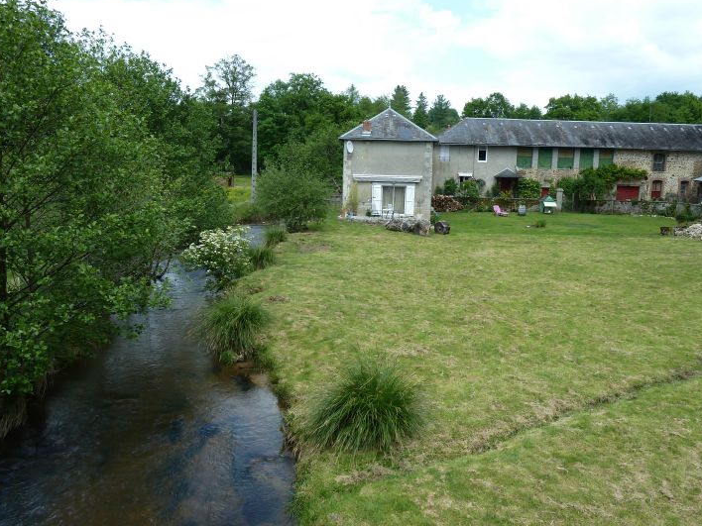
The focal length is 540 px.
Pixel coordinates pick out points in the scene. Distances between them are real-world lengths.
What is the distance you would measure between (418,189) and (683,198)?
2597cm

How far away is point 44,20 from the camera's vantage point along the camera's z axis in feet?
28.6

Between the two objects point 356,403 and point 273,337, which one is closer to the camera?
point 356,403

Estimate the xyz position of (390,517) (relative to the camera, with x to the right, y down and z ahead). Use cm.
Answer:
(45, 292, 620)

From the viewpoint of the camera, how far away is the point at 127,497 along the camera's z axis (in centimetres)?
703

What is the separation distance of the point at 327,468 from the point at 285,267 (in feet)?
40.0

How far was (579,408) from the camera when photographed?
890 cm

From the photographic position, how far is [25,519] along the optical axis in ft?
21.8

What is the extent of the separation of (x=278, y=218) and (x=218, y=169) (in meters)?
8.57

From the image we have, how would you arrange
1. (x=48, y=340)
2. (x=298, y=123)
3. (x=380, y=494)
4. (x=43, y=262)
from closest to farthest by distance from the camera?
(x=380, y=494)
(x=43, y=262)
(x=48, y=340)
(x=298, y=123)

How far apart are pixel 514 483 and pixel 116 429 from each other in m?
6.26

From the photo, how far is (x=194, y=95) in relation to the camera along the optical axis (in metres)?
20.1

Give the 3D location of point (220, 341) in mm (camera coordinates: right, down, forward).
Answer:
(-2962, 1780, 12261)

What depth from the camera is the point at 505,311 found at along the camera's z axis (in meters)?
14.1

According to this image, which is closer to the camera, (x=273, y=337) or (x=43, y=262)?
(x=43, y=262)

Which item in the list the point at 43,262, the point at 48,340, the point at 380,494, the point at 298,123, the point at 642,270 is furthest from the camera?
the point at 298,123

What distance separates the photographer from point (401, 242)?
84.1 feet

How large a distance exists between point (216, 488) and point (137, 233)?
14.4ft

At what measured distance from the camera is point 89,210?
9141mm

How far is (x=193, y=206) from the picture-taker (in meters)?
15.1

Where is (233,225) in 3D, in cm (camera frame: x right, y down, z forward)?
(-474, -152, 2185)

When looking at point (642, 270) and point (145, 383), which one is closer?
point (145, 383)

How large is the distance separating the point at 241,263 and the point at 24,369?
9.06 metres
